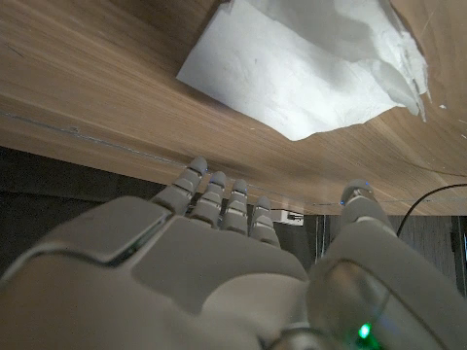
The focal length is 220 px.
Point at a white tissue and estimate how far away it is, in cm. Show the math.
Location: (310, 63)
Edges: (180, 70), (425, 70)
Apparent size = 425 - 180 = 245 px
Actual size: about 17.8 cm
Depth = focal length * actual size / apparent size = 220 * 17.8 / 245 = 16.0 cm
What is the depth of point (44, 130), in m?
0.347
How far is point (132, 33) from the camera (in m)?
0.148
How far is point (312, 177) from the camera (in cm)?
42.2
